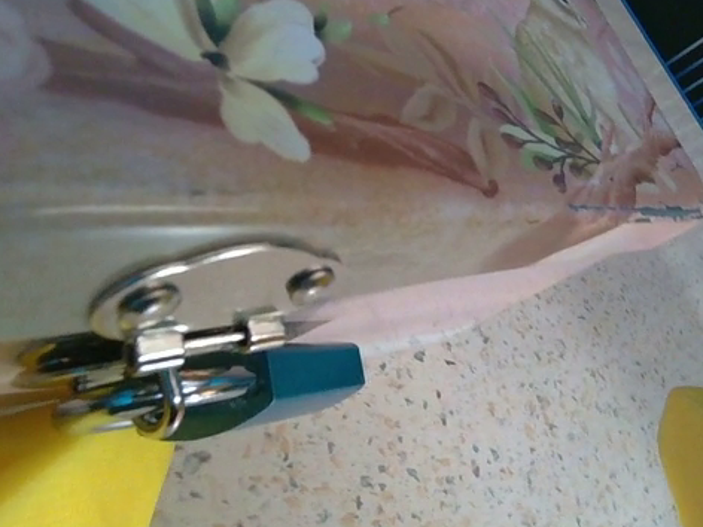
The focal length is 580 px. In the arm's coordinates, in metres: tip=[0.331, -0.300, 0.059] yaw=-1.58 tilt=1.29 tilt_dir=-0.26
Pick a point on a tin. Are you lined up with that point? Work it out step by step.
Tin: pixel (376, 70)
Spot straight below the gripper: (262, 481)
Gap right in the image ~ -0.033 m, ignoring height (the point only appears right of the landing spot because of the viewpoint)
Gap up in the image ~ 0.028 m
Image right, in the arm's axes = (cos(yaw), sin(yaw)) = (cos(-1.58), sin(-1.58)) = (-0.009, -1.000)
Image up, in the arm's axes = (-sin(yaw), cos(yaw)) = (1.000, -0.009)
Move = gap right * image right + gap up * image up = -0.033 * (-0.009, -1.000) + 0.028 * (1.000, -0.009) = (0.028, 0.033) m
Target = tip + move = (0.331, -0.300) + (0.028, 0.033) = (0.359, -0.267) m
Length of the move = sqrt(0.028**2 + 0.033**2) = 0.043 m
Lined up (within 0.02 m)? 0.043 >= 0.02, so no
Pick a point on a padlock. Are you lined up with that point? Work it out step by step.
Padlock: pixel (249, 386)
Spot straight below the gripper: (262, 481)
Gap right in the image ~ -0.029 m
Gap up in the image ~ -0.004 m
Image right, in the arm's axes = (cos(yaw), sin(yaw)) = (cos(-1.58), sin(-1.58)) = (-0.009, -1.000)
Image up, in the arm's axes = (-sin(yaw), cos(yaw)) = (1.000, -0.009)
Move = gap right * image right + gap up * image up = -0.029 * (-0.009, -1.000) + (-0.004) * (1.000, -0.009) = (-0.004, 0.029) m
Target = tip + move = (0.331, -0.300) + (-0.004, 0.029) = (0.327, -0.271) m
Length of the move = sqrt((-0.004)**2 + 0.029**2) = 0.029 m
Lined up (within 0.02 m)? 0.029 >= 0.02, so no
